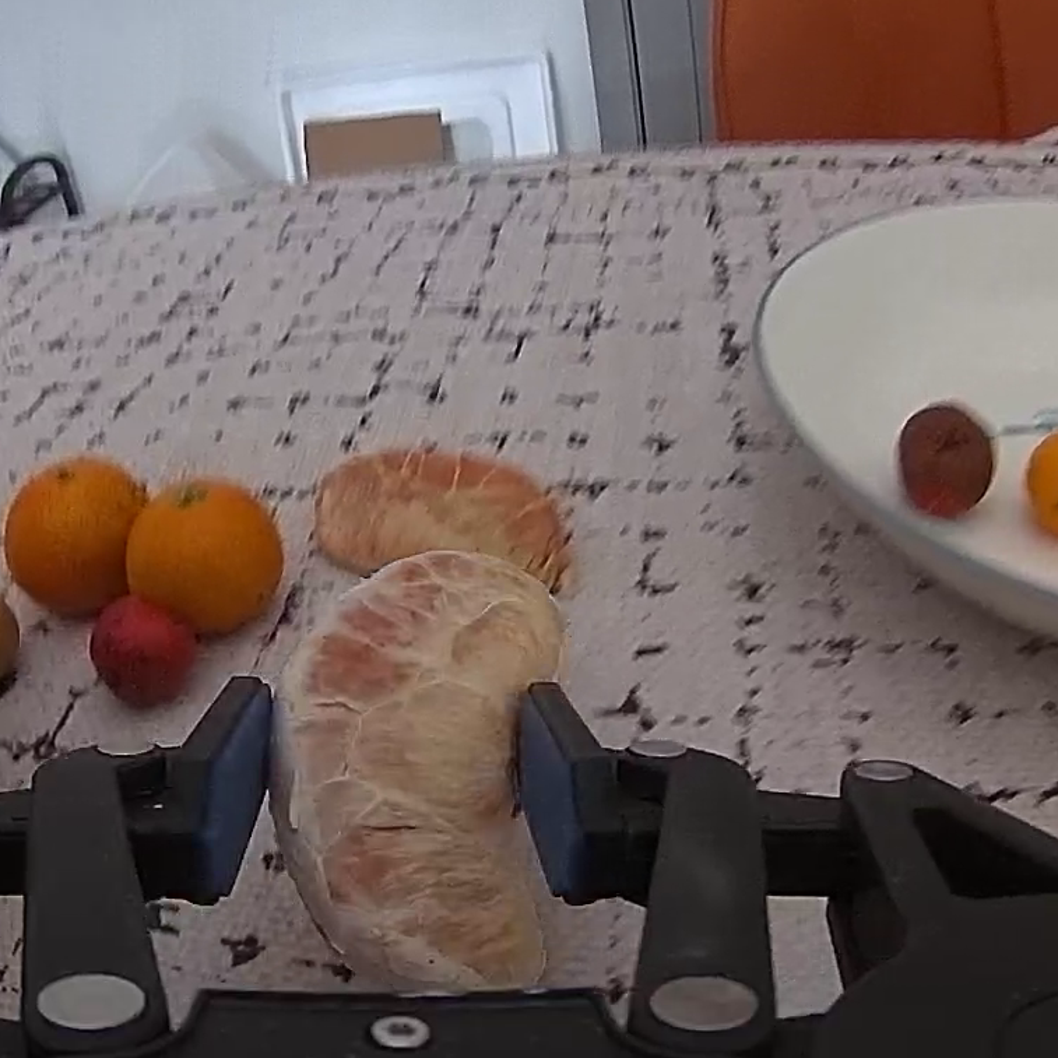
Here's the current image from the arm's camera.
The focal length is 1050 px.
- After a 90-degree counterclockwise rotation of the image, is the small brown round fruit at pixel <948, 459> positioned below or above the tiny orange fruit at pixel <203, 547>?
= above
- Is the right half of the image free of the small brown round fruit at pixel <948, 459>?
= no
